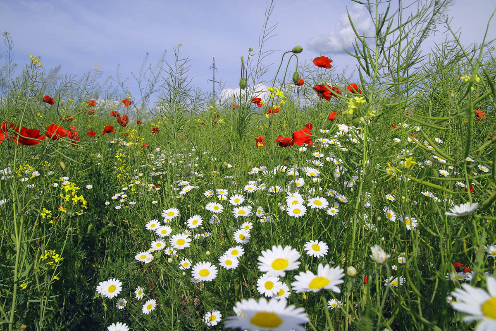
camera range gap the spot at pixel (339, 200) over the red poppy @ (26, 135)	15.6 centimeters
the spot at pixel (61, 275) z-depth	79.9 centimeters
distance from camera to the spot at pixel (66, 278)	80.4 centimeters
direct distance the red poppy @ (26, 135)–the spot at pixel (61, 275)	37.6 centimeters
